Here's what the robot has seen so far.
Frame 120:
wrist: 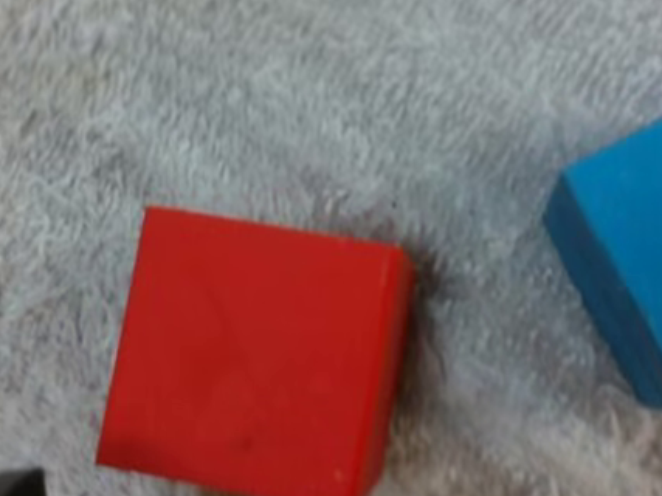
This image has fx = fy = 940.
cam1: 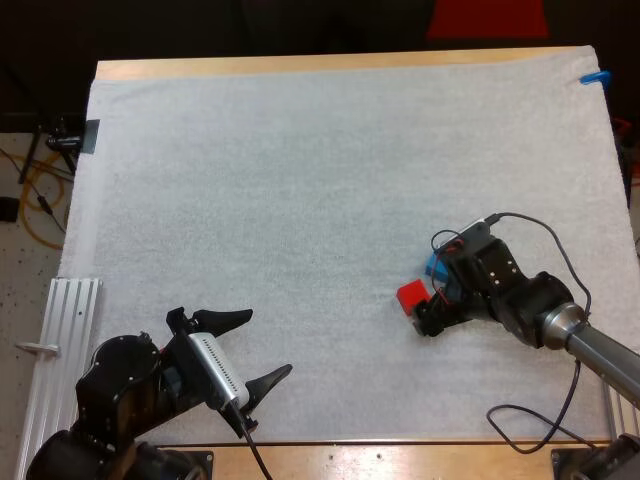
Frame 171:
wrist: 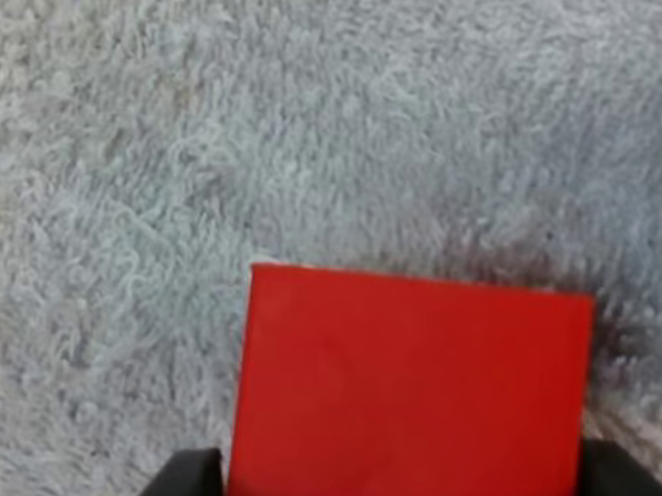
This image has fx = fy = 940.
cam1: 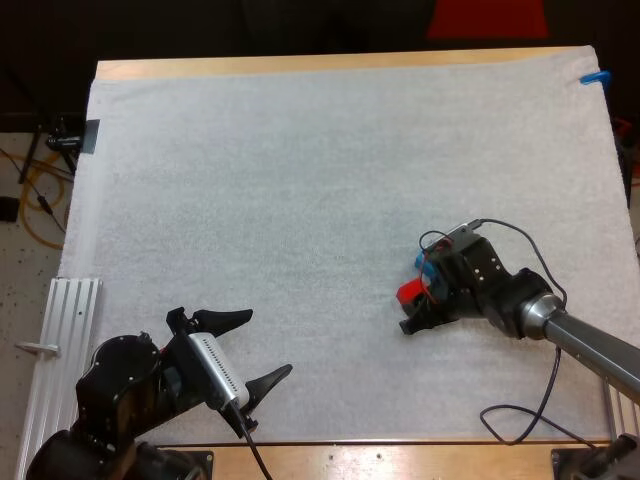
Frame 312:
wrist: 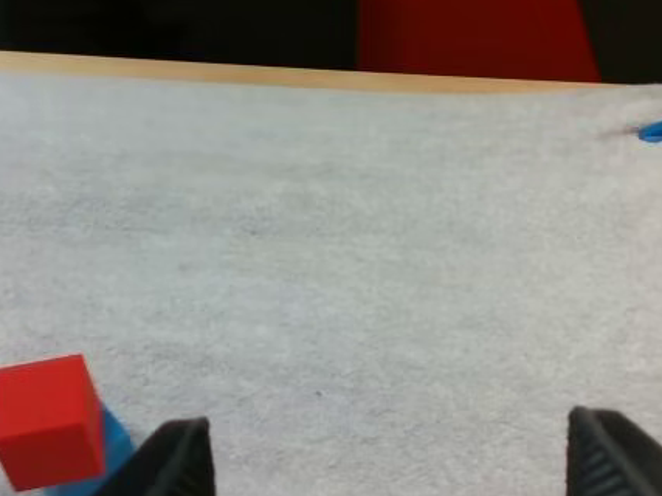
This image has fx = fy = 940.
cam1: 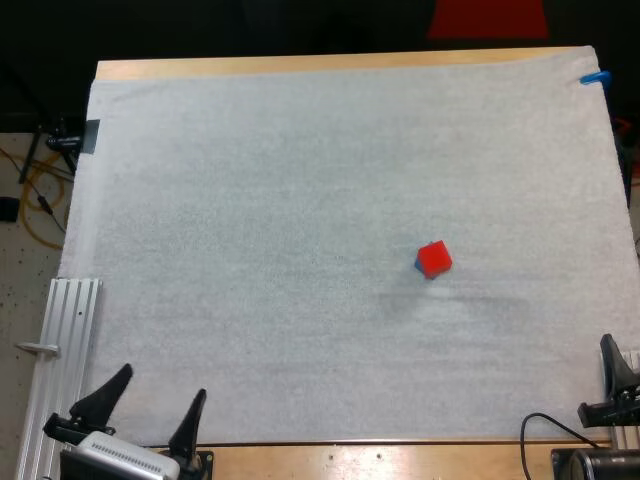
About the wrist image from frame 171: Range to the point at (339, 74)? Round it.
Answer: about 16 cm
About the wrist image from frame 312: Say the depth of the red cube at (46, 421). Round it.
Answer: about 37 cm
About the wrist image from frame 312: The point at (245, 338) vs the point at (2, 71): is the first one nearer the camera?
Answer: yes
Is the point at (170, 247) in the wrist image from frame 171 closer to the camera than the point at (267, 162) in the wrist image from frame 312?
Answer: yes
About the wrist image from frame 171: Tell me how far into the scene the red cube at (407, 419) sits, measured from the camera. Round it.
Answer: about 11 cm
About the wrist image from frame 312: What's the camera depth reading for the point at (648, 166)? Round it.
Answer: about 63 cm
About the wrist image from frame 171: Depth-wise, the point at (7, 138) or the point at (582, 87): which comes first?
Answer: the point at (582, 87)
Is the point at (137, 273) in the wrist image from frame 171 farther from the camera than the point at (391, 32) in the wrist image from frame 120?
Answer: no
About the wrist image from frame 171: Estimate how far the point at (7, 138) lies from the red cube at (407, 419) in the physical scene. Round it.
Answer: about 10 cm
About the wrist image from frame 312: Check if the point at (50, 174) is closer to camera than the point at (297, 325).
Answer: no
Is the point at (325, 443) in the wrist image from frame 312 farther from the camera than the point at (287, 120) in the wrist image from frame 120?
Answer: yes
